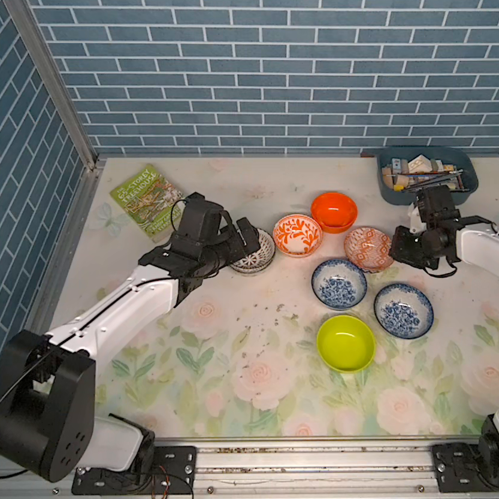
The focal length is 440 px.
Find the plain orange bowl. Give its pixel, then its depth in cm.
(333, 212), 108.0 cm
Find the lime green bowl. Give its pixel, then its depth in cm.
(347, 344), 89.3 cm
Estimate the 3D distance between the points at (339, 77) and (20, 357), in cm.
87.4
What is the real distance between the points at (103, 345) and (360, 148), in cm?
93.3
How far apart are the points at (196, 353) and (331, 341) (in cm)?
27.3
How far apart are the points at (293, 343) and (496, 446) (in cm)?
38.9
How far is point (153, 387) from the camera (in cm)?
84.1
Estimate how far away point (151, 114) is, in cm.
116.2
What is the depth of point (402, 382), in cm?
85.0
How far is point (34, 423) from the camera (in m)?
0.435
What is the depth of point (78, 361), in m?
0.436
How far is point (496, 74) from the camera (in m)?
1.074
